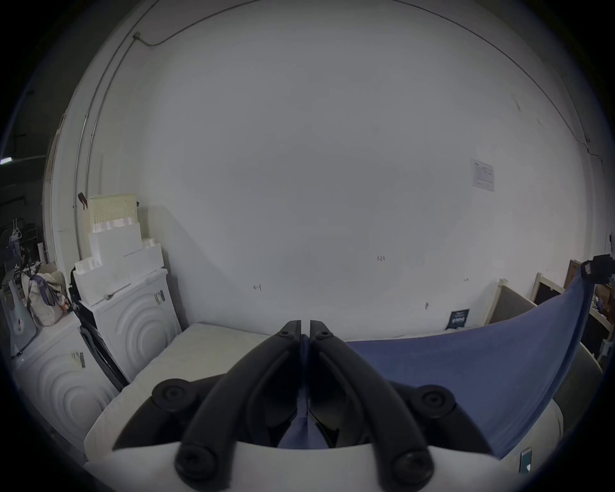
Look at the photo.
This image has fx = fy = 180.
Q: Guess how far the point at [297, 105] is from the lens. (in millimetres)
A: Maybe 731 millimetres.
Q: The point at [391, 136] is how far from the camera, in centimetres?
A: Roughly 71.3 centimetres from the viewpoint.
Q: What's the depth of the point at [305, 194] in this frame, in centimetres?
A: Looks like 83.1 centimetres.
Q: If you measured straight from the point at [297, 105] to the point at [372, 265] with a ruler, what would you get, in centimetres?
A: That's roughly 89.1 centimetres.
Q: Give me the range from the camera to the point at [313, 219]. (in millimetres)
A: Its depth is about 852 millimetres.
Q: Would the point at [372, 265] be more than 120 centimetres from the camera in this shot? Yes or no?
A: No
